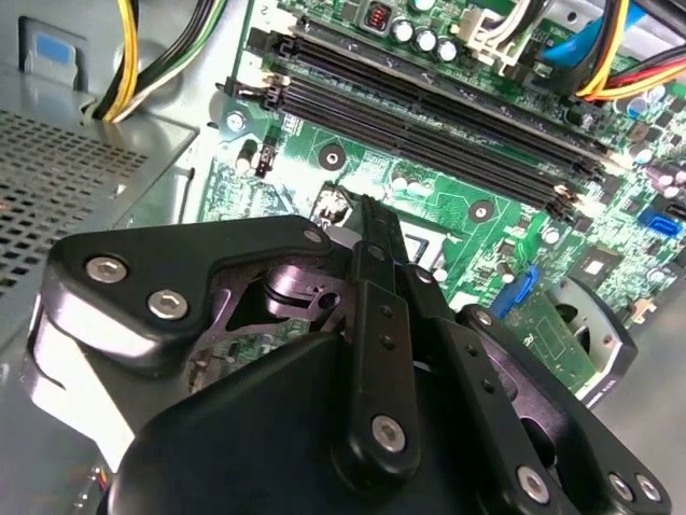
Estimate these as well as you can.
<question>Along the viewing direction, how far away is the spot at 389,199 in mm?</question>
<answer>199 mm, roughly.</answer>
<question>Please tell me the depth of the spot at 388,263 as seen from the camera. I need it in mm.</question>
<answer>Around 124 mm.</answer>
<question>Which one's nearer, the spot at 419,185 or the spot at 70,323?</question>
<answer>The closer one is the spot at 70,323.</answer>
<question>the depth at the spot at 309,406 in mm?</question>
<answer>Roughly 72 mm.</answer>
<question>For this image, determine the depth of the spot at 294,206. I need it in mm.</question>
<answer>Maybe 200 mm.</answer>
<question>Tell me how far it is between the spot at 388,263 and the spot at 389,199. I need it in mm.</question>
<answer>Roughly 81 mm in a straight line.</answer>
<question>How far from the camera would you say the spot at 410,127 is in mm?</question>
<answer>Somewhere near 176 mm.</answer>
